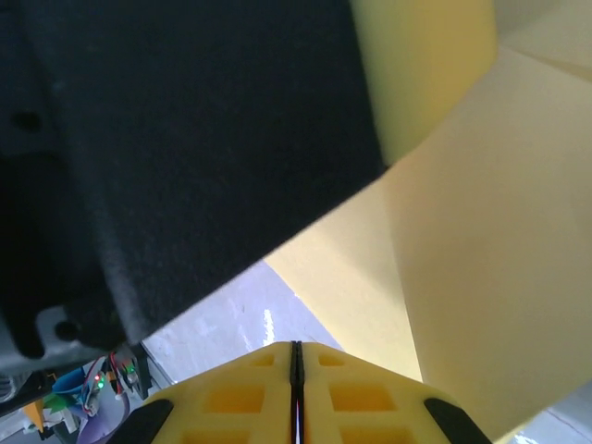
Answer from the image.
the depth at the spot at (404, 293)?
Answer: 10 cm.
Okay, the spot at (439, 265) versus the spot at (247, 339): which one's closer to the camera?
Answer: The spot at (439, 265).
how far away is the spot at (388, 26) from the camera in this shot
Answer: 4 cm.
